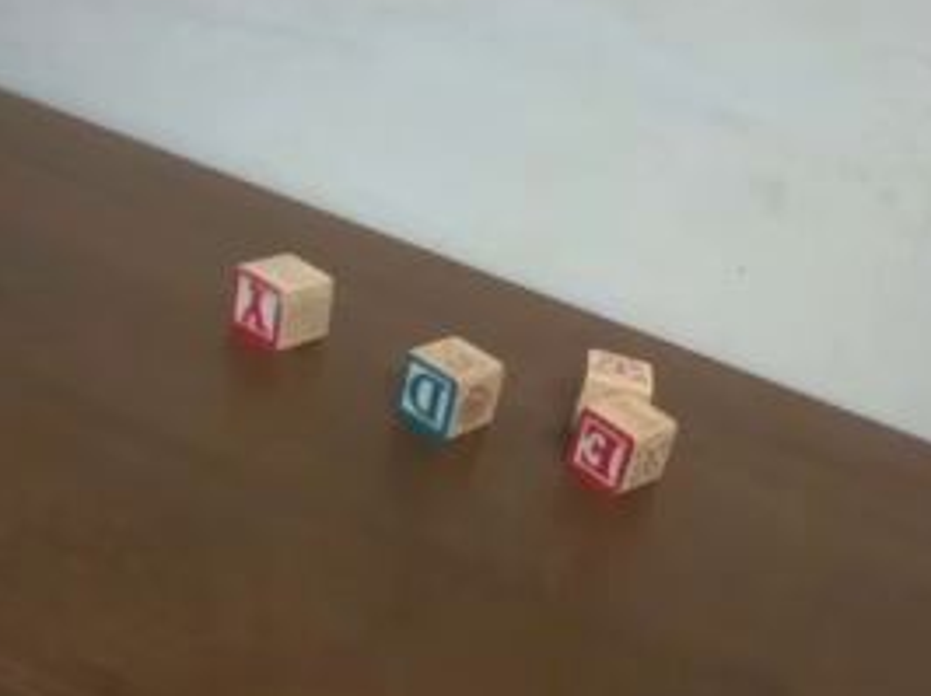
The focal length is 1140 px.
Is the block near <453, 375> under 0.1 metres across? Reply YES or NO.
YES
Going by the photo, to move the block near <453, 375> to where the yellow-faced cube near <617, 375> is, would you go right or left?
right
